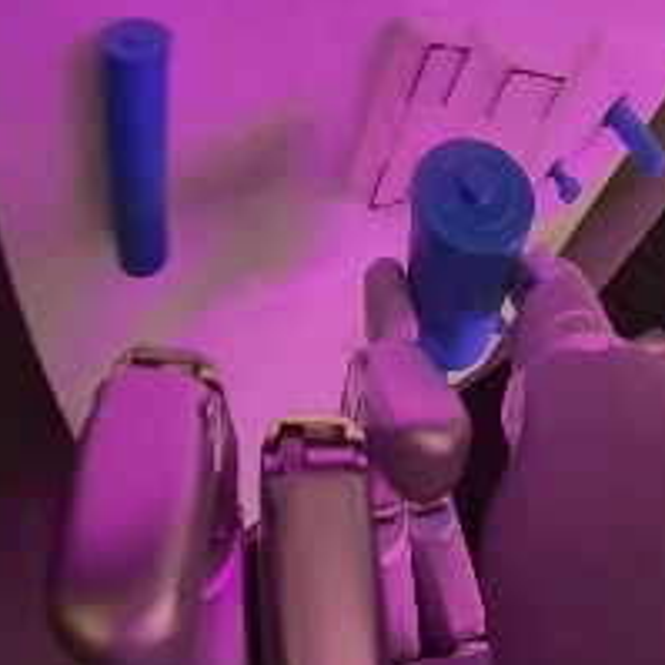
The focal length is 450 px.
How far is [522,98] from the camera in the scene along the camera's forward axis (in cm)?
14.9

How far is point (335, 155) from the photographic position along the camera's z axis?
0.501 ft

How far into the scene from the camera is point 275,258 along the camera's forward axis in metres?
0.174

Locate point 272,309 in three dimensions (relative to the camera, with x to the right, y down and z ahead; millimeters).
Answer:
(-26, -8, 196)

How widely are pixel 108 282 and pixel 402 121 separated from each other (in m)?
0.097

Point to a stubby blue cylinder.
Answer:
(466,242)

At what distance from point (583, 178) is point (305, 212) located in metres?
0.218

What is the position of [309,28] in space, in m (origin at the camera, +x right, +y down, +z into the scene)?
(-0.010, -0.063, 0.113)

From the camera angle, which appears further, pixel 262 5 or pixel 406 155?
pixel 406 155

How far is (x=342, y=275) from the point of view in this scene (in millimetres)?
208

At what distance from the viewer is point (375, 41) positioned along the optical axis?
0.127 meters

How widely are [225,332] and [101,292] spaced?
0.196 ft

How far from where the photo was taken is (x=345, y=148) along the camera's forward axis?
0.504ft

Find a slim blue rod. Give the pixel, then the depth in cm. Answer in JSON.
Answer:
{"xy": [142, 142], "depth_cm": 9.4}

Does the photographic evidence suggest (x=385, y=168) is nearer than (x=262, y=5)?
No

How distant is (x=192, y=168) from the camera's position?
125mm

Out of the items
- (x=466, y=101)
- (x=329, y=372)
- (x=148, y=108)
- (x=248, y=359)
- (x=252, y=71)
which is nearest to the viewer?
(x=148, y=108)

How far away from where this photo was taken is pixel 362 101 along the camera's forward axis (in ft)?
0.464

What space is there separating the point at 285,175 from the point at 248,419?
0.132 m
